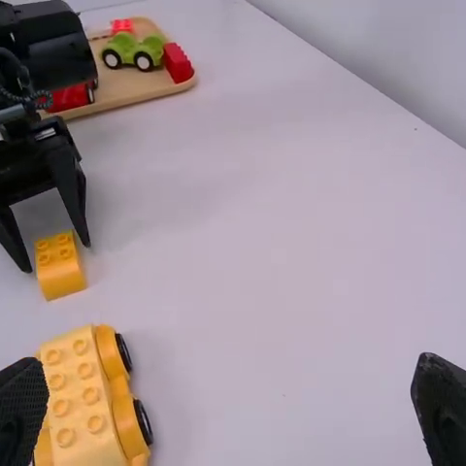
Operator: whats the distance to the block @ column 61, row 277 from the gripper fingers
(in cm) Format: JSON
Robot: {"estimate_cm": 23.4}
